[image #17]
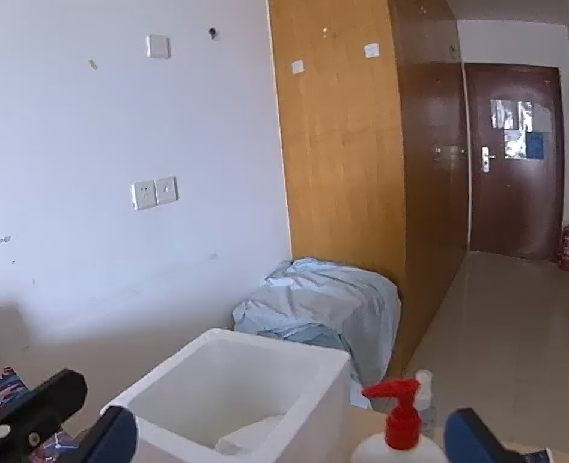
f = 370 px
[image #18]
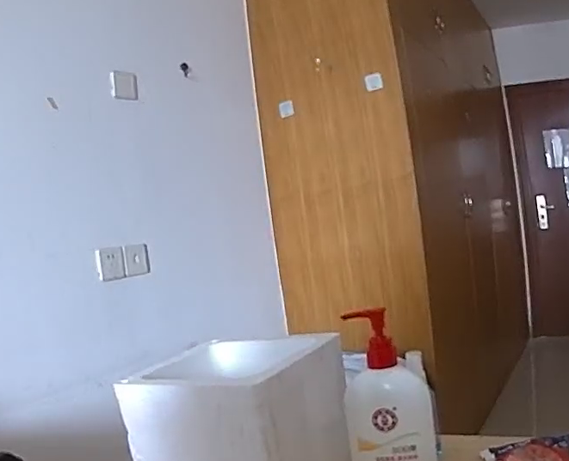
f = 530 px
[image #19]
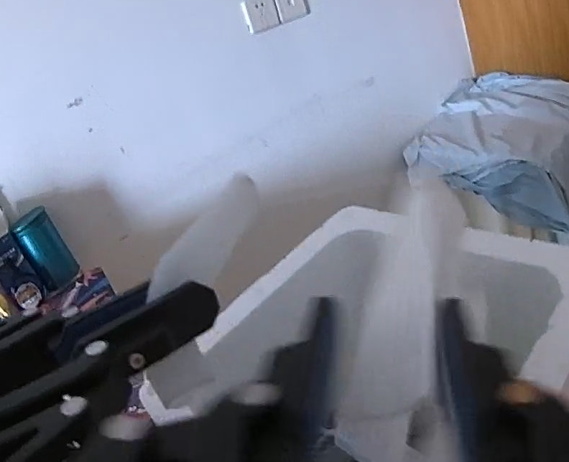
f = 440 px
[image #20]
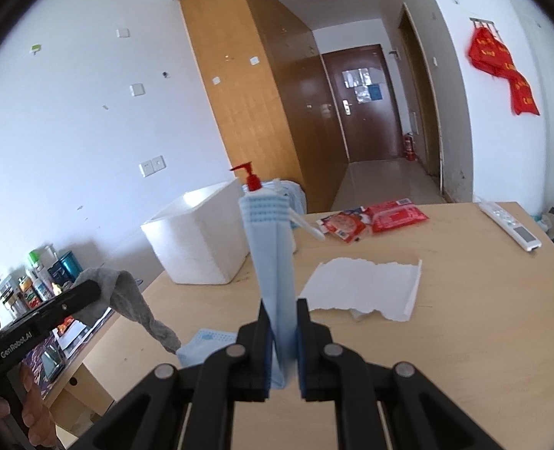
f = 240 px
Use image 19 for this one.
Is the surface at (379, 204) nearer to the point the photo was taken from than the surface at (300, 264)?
Nope
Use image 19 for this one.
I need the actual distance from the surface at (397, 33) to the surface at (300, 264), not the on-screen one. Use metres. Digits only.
1.16
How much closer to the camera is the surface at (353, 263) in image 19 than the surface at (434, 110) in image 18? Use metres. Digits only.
1.79
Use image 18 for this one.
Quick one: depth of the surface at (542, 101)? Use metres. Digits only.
3.66
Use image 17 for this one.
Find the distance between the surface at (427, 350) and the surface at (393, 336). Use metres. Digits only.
0.52
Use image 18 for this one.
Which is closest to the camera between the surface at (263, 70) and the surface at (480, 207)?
surface at (263, 70)
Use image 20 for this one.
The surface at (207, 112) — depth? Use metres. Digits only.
1.67
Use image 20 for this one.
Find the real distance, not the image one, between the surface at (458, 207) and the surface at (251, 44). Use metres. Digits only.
1.68
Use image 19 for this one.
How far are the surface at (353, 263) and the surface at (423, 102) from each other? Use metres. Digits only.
1.21
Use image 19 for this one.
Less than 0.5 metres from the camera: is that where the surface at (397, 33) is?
Nope
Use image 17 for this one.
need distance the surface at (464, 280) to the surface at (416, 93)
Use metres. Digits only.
1.83
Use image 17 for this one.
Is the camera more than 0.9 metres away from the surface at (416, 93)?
Yep
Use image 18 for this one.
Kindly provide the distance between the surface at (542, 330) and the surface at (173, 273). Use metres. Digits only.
3.23
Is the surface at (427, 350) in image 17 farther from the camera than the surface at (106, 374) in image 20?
Yep
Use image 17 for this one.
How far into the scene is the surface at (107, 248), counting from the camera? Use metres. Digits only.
1.02
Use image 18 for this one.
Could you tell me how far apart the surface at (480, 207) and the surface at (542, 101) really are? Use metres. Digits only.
1.73
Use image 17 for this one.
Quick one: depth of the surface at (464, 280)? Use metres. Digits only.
2.82
